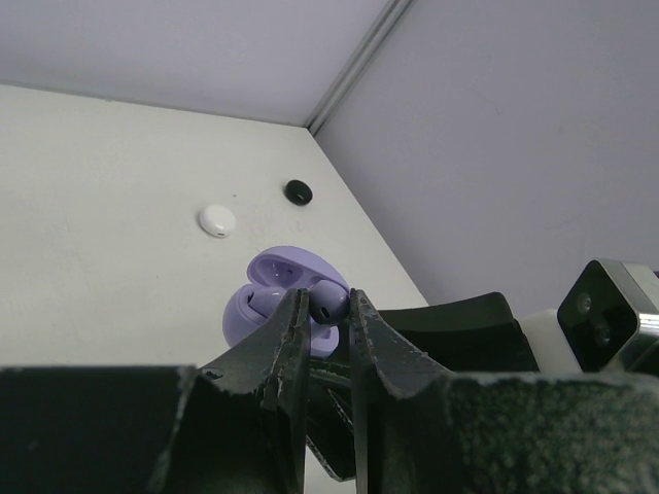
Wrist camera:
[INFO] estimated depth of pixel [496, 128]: 653 millimeters
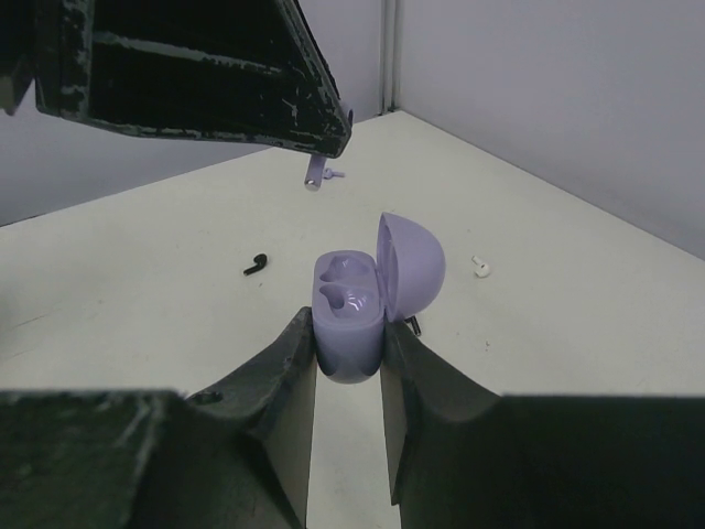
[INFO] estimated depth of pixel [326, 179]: 621 millimeters
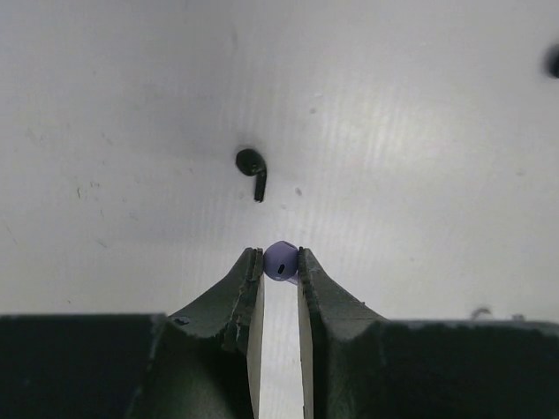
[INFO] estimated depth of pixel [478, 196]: 213 millimeters
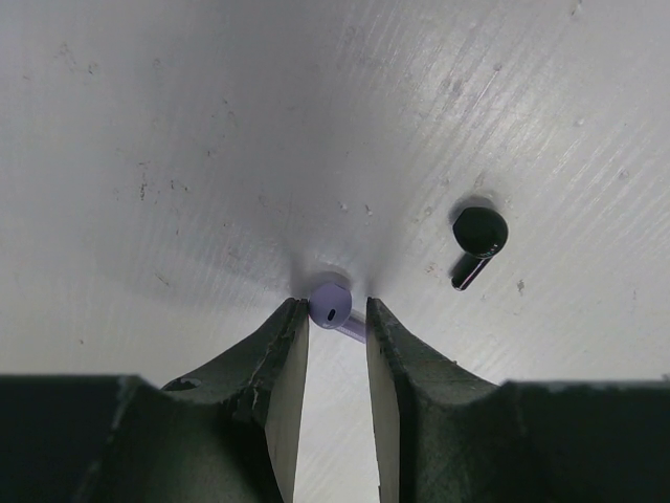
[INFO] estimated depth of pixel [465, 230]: 128 millimeters
